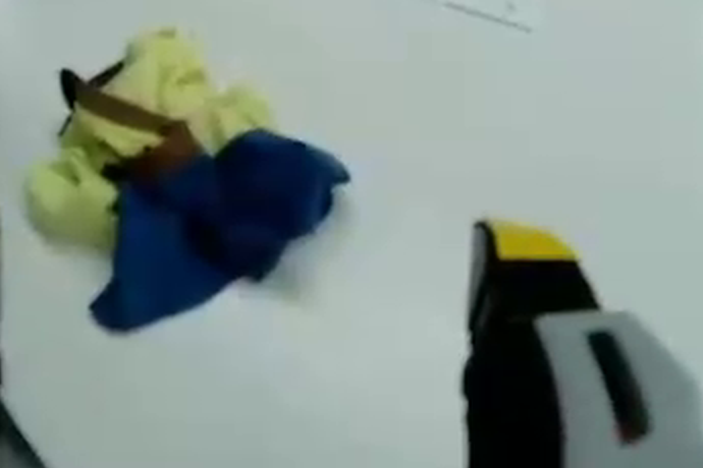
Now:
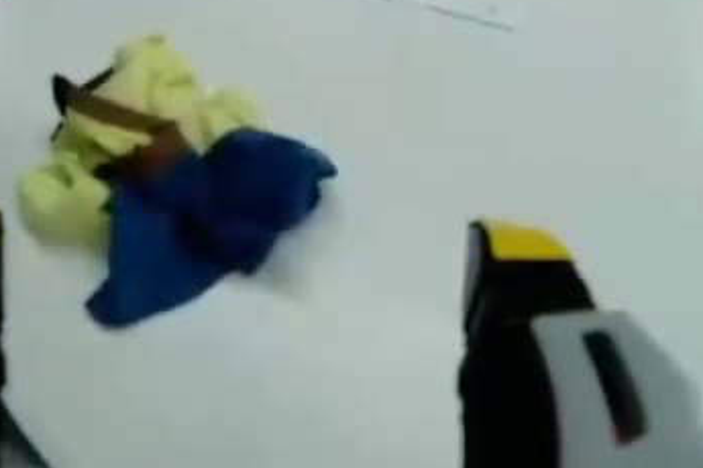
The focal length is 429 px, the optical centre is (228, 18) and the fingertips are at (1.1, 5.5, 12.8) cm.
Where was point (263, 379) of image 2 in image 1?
[268, 387]
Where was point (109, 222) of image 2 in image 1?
[115, 224]
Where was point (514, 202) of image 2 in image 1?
[525, 207]
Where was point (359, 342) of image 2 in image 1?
[366, 351]
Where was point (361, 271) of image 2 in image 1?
[371, 279]
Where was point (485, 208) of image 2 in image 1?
[493, 209]
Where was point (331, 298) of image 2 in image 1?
[340, 303]
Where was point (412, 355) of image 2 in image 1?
[418, 361]
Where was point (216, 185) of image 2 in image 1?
[226, 187]
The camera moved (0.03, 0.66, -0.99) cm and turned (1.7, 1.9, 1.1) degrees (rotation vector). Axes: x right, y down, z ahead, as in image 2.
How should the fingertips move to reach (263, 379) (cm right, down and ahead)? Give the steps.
In image 1: (268, 387)
Lens distortion: too large to triangulate
Estimated depth ≈ 16.4 cm
Right of the camera ≈ 1.9 cm
Down from the camera ≈ 18.9 cm
Offset = (right, down, depth) − fingertips = (1.9, 18.9, 16.4) − (1.1, 5.5, 12.8) = (0.8, 13.4, 3.6) cm
Would the fingertips close on that exact spot? no
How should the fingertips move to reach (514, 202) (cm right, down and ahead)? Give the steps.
In image 1: (525, 207)
Lens distortion: too large to triangulate
Estimated depth ≈ 22.8 cm
Right of the camera ≈ 19.8 cm
Down from the camera ≈ 12.7 cm
Offset = (right, down, depth) − fingertips = (19.8, 12.7, 22.8) − (1.1, 5.5, 12.8) = (18.7, 7.2, 10.0) cm
Would the fingertips close on that exact spot? no
